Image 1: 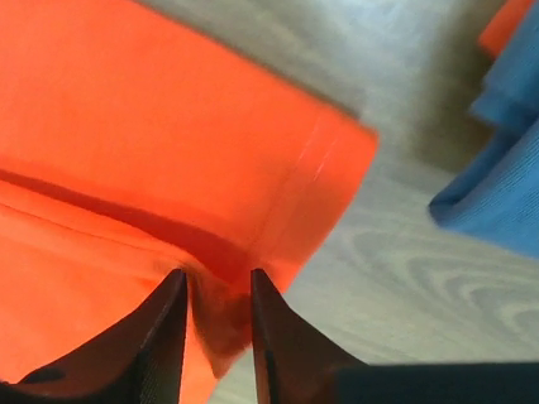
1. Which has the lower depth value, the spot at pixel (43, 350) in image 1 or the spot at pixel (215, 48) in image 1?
The spot at pixel (215, 48) in image 1
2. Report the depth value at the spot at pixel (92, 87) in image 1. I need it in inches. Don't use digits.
Six inches
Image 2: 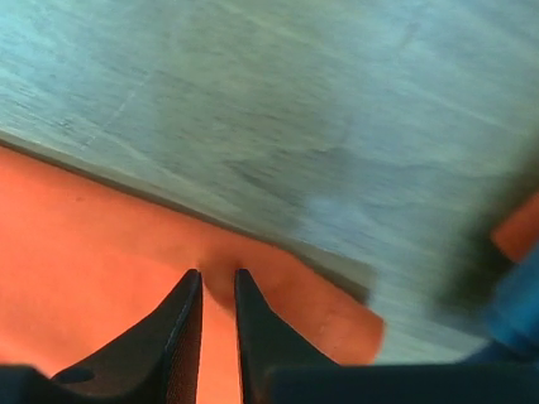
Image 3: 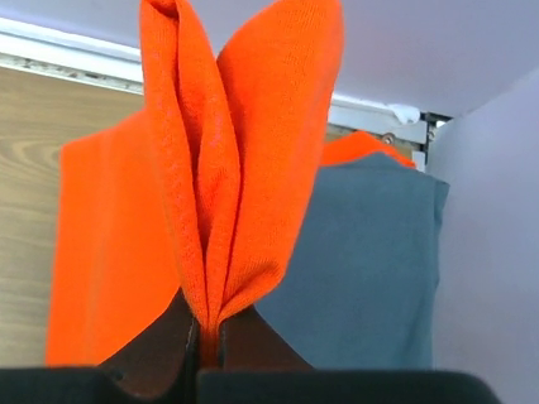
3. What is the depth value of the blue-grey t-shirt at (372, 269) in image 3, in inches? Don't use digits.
Fourteen inches
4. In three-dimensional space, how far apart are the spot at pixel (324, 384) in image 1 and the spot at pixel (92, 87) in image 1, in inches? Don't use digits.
Five inches
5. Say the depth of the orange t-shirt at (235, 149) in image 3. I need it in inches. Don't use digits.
Five inches
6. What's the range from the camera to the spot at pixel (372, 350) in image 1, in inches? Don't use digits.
Eight inches
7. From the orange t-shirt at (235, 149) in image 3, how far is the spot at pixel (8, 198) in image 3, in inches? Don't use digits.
Eleven inches
